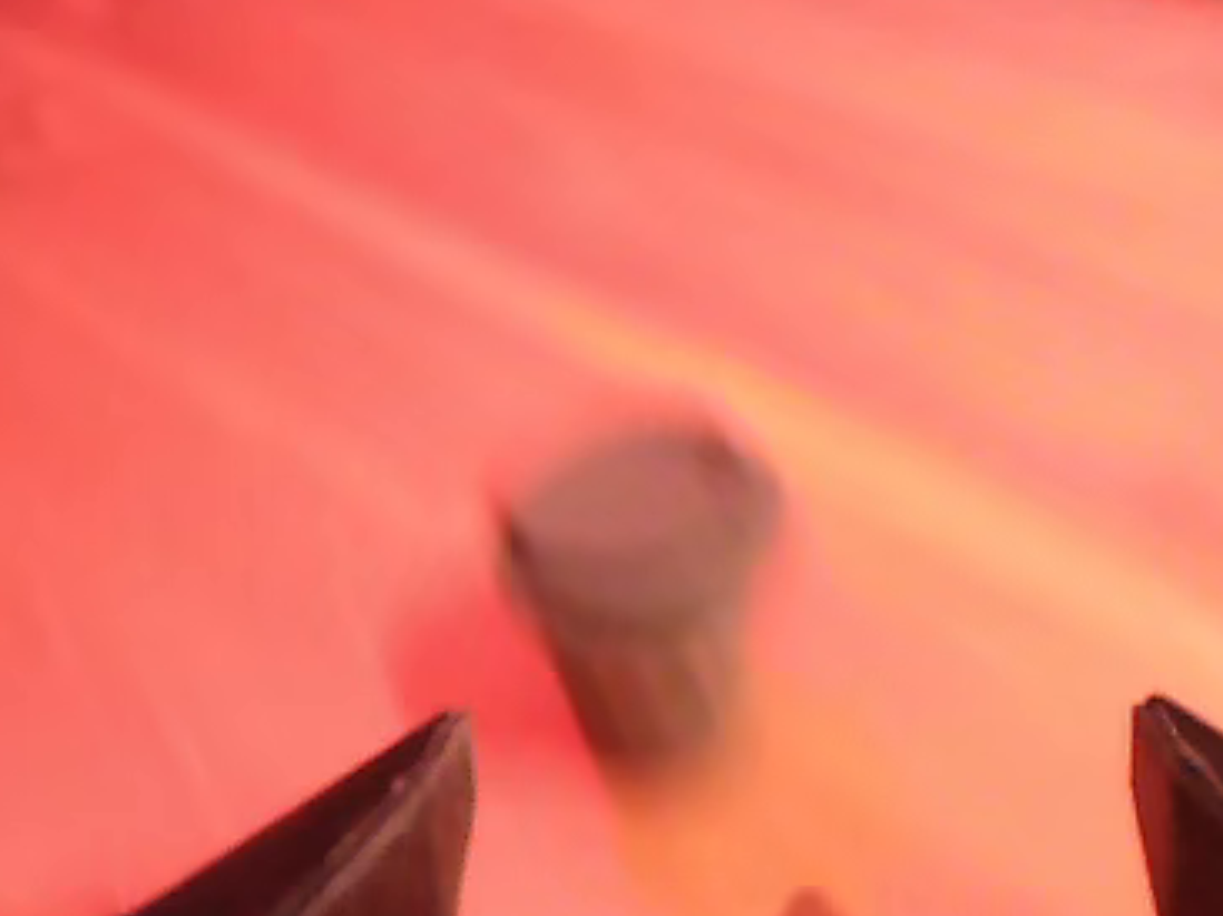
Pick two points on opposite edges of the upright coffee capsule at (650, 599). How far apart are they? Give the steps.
True size ≈ 2.9 cm
Edge pixels: (548, 652), (774, 536)
Size in pixels = √((774 − 548)² + (652 − 536)²) = 254 px
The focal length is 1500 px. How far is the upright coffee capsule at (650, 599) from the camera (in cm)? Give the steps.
Distance = focal length × true size / size in pixels = 1500 × 2.9 / 254 = 17.1 cm
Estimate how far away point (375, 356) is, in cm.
26.4
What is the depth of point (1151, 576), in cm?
21.5
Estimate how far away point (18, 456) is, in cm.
24.8
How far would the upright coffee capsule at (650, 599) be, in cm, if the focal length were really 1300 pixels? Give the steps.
Distance = focal length × true size / size in pixels = 1300 × 2.9 / 254 = 14.8 cm
